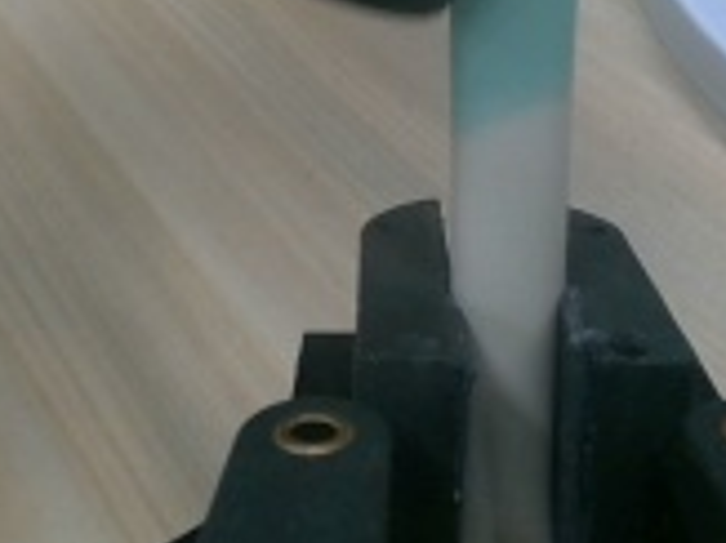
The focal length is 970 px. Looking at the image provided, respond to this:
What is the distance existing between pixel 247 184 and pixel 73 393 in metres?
0.05

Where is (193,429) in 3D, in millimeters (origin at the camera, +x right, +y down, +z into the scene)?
(-26, 24, 151)

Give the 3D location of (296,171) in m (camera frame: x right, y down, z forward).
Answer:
(-0.012, -0.019, 0.180)

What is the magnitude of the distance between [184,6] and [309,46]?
3.5 cm

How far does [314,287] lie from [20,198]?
6.4cm

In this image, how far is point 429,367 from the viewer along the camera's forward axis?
73 mm

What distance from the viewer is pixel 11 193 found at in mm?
188

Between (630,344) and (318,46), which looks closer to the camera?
(630,344)

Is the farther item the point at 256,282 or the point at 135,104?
the point at 135,104

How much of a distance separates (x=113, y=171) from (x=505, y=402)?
125 mm

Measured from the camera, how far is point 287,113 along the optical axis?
190 millimetres

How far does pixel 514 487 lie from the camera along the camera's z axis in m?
0.09

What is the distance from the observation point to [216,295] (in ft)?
0.54

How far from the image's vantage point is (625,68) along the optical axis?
183mm

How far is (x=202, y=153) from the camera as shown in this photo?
186 mm

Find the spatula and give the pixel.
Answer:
(509, 242)

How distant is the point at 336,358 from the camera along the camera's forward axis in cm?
8.8
